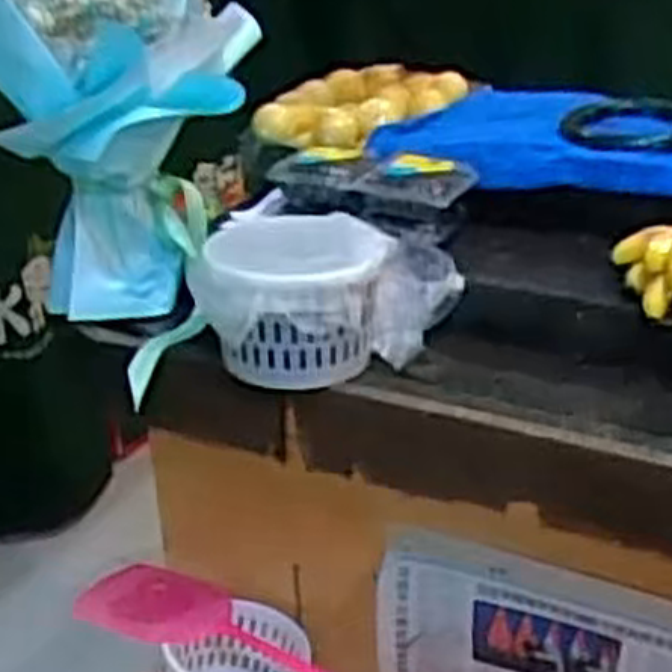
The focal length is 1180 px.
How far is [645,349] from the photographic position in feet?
3.767

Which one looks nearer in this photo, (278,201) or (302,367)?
(302,367)

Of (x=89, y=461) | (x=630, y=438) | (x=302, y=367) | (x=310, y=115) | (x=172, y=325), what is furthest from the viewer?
(x=89, y=461)

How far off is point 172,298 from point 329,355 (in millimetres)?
283

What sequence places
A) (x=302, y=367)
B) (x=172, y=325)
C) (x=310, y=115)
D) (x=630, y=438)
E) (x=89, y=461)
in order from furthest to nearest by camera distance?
(x=89, y=461) > (x=310, y=115) > (x=172, y=325) > (x=302, y=367) > (x=630, y=438)

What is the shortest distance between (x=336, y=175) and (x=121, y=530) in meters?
1.281

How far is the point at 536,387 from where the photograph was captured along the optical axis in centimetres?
118.5

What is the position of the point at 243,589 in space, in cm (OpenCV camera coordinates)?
(-12.1, 33.4, 153.1)

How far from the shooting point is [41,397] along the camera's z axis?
2220mm

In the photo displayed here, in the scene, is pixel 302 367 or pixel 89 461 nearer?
pixel 302 367

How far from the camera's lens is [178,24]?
1280 millimetres

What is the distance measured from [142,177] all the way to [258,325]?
28.7 centimetres

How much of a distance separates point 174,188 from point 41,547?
115.3 cm

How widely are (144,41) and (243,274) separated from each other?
27.8 centimetres

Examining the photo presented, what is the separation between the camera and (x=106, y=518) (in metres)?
2.365

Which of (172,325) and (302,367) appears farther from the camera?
(172,325)

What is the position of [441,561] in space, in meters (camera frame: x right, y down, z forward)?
(0.119, 0.253, 1.315)

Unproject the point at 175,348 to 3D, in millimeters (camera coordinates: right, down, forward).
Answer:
(-173, 14, 1278)

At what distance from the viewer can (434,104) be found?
1.498 metres

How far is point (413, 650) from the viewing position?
4.420 ft

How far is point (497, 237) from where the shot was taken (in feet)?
4.218

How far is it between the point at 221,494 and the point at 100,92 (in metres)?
0.515

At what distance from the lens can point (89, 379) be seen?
2.247 meters
